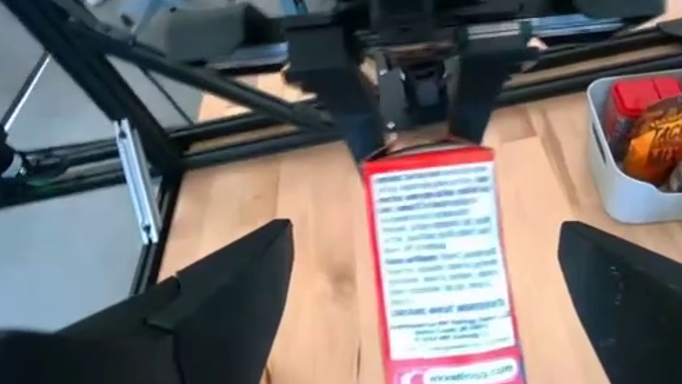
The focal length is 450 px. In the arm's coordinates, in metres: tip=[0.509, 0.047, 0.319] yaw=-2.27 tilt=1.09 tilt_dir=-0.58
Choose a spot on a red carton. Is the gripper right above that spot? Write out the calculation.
Red carton: pixel (450, 341)
Where the gripper would land: (443, 283)
Gap right in the image ~ 0.000 m
Gap up in the image ~ -0.013 m
Image right, in the arm's axes = (cos(yaw), sin(yaw)) = (cos(-2.27), sin(-2.27)) = (-0.644, -0.765)
Image up, in the arm's axes = (-sin(yaw), cos(yaw)) = (0.765, -0.644)
Move = gap right * image right + gap up * image up = 0.000 * (-0.644, -0.765) + (-0.013) * (0.765, -0.644) = (-0.010, 0.008) m
Target = tip + move = (0.509, 0.047) + (-0.010, 0.008) = (0.499, 0.055) m
Distance to move = sqrt((-0.010)**2 + 0.008**2) = 0.013 m
Lined up (within 0.02 m)? 0.013 < 0.02, so yes
